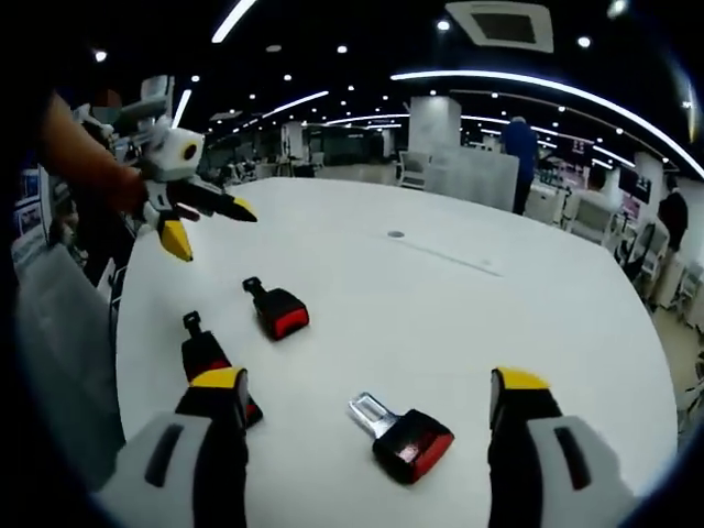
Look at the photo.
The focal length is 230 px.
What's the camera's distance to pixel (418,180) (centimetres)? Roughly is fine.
About 264 cm from the camera.
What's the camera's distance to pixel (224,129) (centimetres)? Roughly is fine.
About 460 cm from the camera.
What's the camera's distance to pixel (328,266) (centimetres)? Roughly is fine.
About 39 cm from the camera.
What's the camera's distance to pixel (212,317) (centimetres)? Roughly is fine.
About 27 cm from the camera.
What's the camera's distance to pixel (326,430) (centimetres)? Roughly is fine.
About 16 cm from the camera.
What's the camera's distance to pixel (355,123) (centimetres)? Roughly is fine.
About 539 cm from the camera.
